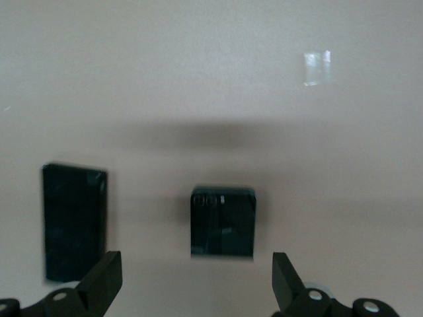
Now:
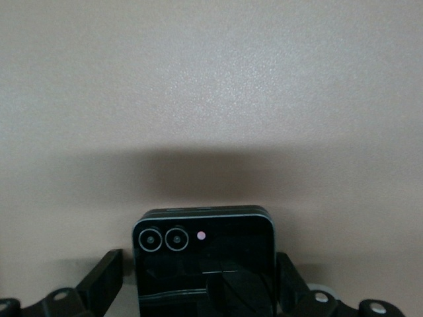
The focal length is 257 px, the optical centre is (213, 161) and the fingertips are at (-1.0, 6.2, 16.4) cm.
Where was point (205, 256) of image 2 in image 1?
[223, 211]
